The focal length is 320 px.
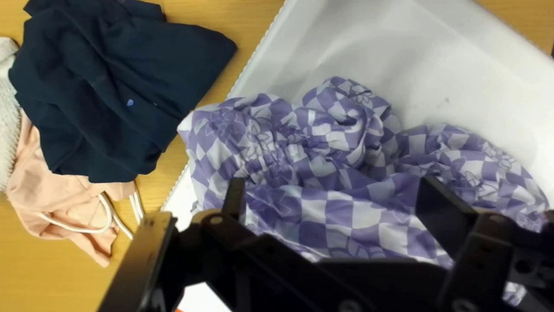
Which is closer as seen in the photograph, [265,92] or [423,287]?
[423,287]

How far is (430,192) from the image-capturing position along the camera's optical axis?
0.139m

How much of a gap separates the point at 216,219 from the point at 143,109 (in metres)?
0.281

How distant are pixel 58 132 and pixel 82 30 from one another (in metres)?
0.124

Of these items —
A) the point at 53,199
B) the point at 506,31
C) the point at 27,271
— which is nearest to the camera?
the point at 506,31

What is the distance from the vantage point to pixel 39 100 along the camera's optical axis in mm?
351

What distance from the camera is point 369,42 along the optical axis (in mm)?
231

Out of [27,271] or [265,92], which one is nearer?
[265,92]

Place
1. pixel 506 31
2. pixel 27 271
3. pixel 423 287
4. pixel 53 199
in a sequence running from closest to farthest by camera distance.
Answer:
pixel 423 287 < pixel 506 31 < pixel 53 199 < pixel 27 271

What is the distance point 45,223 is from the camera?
0.463m

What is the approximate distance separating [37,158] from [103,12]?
200mm

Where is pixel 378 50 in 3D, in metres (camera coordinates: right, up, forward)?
(0.075, 0.077, 0.232)

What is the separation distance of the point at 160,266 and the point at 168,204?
0.693 ft

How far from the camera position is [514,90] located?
0.231 meters

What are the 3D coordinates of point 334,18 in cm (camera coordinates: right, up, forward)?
(4.1, 9.8, 22.7)

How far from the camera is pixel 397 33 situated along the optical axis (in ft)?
0.749

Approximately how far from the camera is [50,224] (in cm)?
47.0

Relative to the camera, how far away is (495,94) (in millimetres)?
233

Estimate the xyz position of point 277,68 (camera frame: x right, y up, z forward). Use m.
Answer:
(0.001, 0.066, 0.240)

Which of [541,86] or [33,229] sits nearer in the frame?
[541,86]

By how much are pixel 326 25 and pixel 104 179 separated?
319mm

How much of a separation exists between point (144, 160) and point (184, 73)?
10.9 cm

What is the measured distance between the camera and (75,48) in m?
0.341
